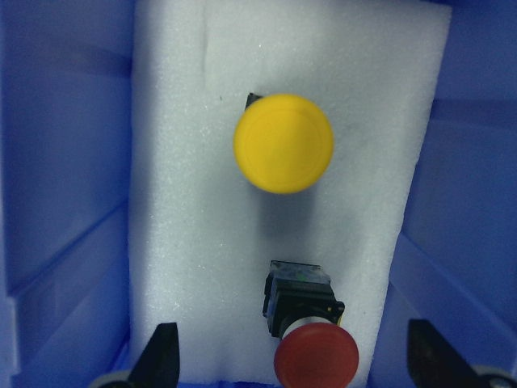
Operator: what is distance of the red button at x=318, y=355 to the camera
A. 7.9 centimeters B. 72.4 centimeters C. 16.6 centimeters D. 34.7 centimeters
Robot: C.
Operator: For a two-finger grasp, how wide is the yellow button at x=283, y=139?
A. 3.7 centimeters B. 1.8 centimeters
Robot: A.
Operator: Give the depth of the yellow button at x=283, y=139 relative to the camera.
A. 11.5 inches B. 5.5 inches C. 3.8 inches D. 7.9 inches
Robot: B.
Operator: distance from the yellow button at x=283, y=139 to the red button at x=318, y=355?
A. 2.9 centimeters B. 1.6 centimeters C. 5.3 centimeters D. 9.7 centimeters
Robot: D.
